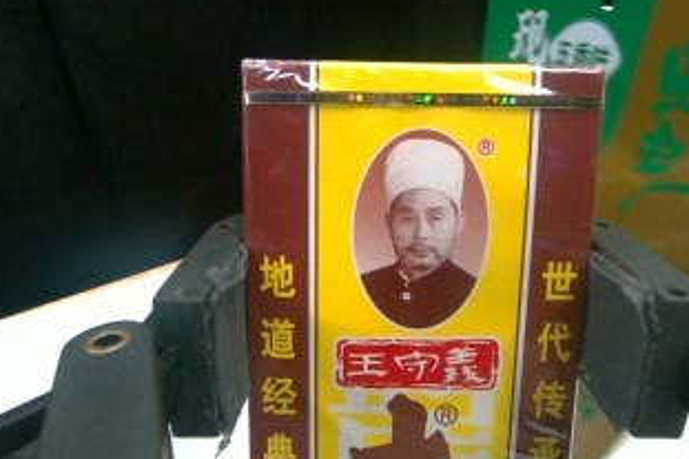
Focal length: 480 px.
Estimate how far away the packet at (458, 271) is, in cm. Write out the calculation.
True size ~ 5.8 cm
Opposite edges: (249, 271), (585, 271)
Apparent size = 585 - 249 = 336 px
Depth = focal length * true size / apparent size = 480 * 5.8 / 336 = 8.3 cm
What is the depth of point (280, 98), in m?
0.077
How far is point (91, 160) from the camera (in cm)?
104.8
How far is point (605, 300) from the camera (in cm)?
7.9
